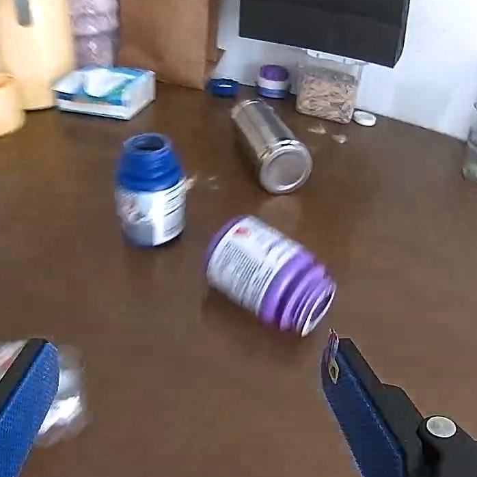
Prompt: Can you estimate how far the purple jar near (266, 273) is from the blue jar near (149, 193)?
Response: Straight-line distance, the blue jar near (149, 193) to the purple jar near (266, 273): 128 mm.

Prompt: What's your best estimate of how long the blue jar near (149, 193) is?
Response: The length of the blue jar near (149, 193) is about 105 mm.

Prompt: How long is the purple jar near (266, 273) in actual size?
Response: A ruler laid along the purple jar near (266, 273) would read about 105 mm.

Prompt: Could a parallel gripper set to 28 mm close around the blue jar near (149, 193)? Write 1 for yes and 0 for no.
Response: 0

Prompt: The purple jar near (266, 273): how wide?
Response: Width-wise, the purple jar near (266, 273) comes in at 62 mm.

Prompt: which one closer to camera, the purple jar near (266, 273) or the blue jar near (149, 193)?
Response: Of the purple jar near (266, 273) and the blue jar near (149, 193), nearest the camera position is the purple jar.

